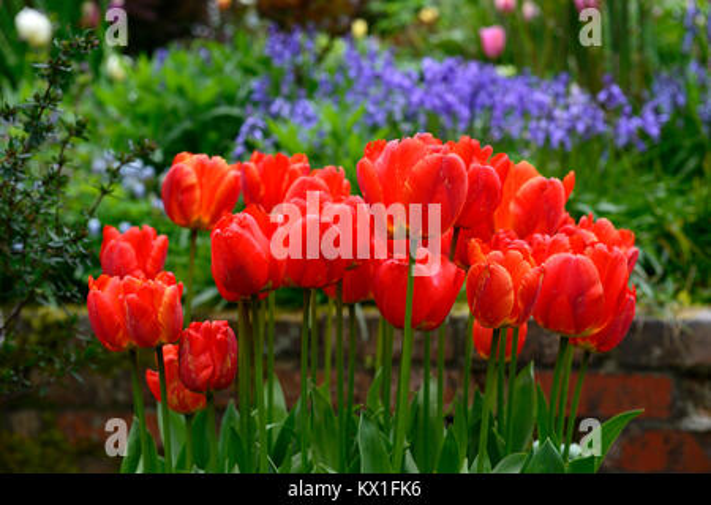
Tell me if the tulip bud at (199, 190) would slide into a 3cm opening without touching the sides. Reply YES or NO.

NO.

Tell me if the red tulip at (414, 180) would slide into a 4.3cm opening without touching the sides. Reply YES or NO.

NO.

